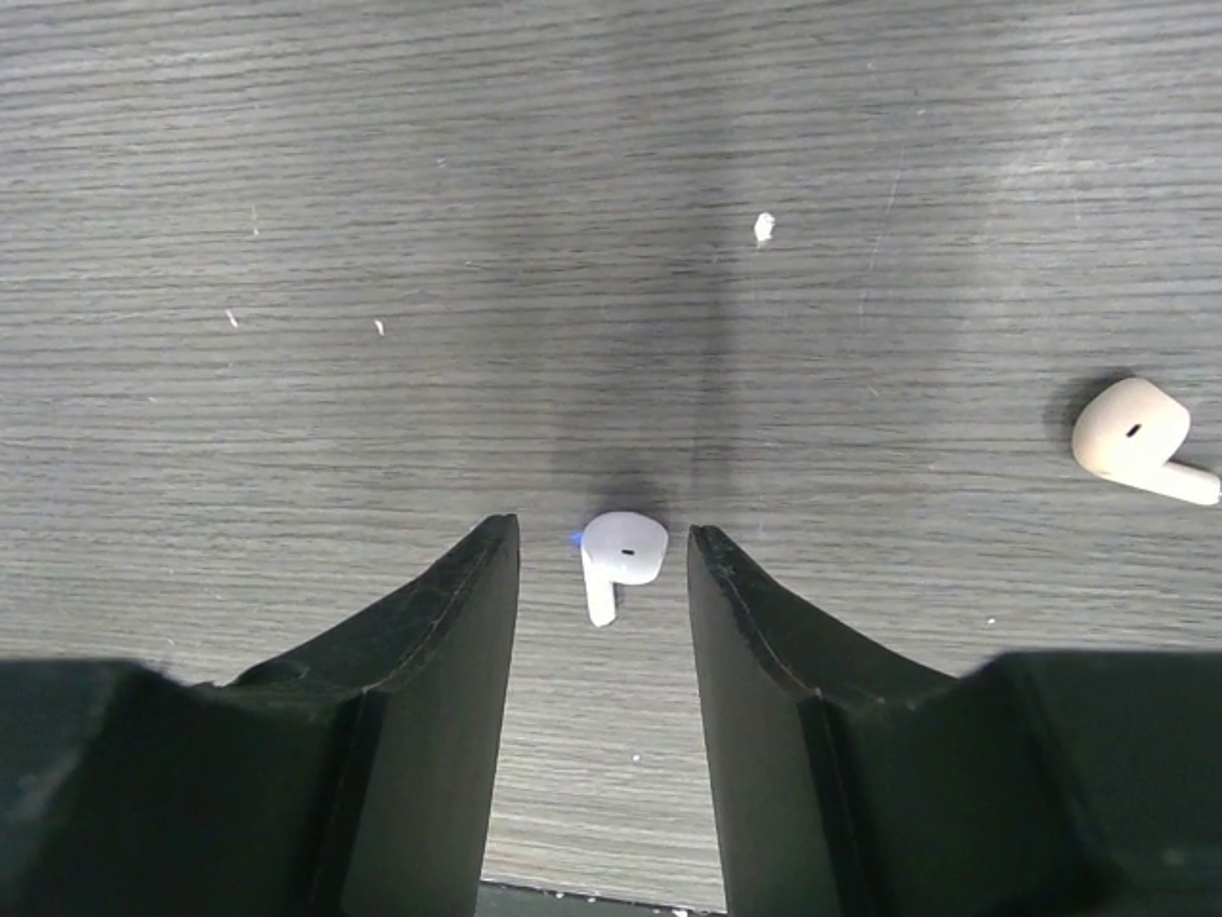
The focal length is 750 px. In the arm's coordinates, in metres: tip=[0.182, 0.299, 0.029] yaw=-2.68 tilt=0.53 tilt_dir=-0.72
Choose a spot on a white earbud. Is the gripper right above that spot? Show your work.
White earbud: pixel (1131, 430)
Spot straight below the gripper: (611, 525)
Offset right in the image ≈ 0.090 m
Offset up in the image ≈ 0.031 m
Image right, in the arm's axes = (cos(yaw), sin(yaw)) = (cos(-2.68), sin(-2.68)) = (-0.895, -0.445)
Image up, in the arm's axes = (-sin(yaw), cos(yaw)) = (0.445, -0.895)
Move = offset right * image right + offset up * image up = 0.090 * (-0.895, -0.445) + 0.031 * (0.445, -0.895) = (-0.067, -0.068) m
Goal = tip + move = (0.182, 0.299) + (-0.067, -0.068) = (0.115, 0.231) m
Length of the move = sqrt((-0.067)^2 + (-0.068)^2) = 0.095 m
Lined up (within 0.02 m)? 0.095 >= 0.02, so no
